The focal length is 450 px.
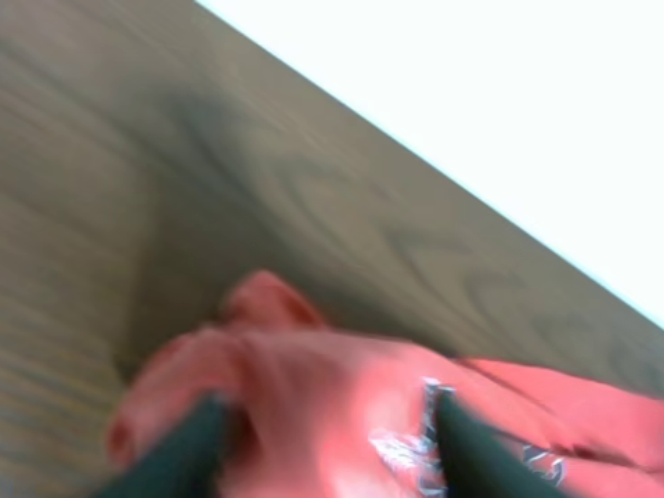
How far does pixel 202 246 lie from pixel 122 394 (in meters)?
0.099

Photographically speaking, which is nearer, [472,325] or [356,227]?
[356,227]

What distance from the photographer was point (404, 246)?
1.287 feet

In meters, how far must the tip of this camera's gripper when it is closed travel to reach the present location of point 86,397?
0.187

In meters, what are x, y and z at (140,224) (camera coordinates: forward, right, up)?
(0.270, -0.116, 0.015)

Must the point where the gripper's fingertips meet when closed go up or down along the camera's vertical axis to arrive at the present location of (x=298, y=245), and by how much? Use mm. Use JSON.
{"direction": "up", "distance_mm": 36}

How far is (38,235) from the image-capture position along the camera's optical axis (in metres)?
0.238

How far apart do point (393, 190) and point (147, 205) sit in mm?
216

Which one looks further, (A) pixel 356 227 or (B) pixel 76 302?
(A) pixel 356 227

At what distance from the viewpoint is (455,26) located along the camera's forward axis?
0.314 metres

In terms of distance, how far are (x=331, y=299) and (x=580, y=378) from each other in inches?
12.74

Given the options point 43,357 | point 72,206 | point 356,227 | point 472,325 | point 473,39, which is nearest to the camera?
point 43,357

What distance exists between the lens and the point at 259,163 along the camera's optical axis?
0.334 metres

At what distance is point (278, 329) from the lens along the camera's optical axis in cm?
28.4

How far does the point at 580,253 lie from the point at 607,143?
169mm

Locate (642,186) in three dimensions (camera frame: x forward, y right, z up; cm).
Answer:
(39.7, 27.4, 5.6)

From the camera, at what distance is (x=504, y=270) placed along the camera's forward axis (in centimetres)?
46.4

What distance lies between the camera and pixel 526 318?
18.08 inches

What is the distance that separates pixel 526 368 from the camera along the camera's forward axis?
435 millimetres

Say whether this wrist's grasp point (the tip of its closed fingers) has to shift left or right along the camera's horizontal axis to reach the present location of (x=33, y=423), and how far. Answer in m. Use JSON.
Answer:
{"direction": "left", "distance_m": 0.142}

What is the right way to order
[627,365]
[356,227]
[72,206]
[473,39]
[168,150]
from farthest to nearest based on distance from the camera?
[627,365] > [356,227] > [473,39] > [168,150] > [72,206]

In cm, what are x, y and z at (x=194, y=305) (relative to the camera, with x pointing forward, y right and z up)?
(27.4, -8.4, -3.4)

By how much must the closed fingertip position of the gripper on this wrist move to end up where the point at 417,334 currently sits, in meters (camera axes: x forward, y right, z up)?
(0.274, 0.072, -0.036)

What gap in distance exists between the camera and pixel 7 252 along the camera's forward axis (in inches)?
8.98

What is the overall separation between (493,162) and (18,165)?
0.365m

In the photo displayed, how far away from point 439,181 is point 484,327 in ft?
0.482

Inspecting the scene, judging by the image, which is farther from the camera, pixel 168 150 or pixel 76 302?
pixel 168 150
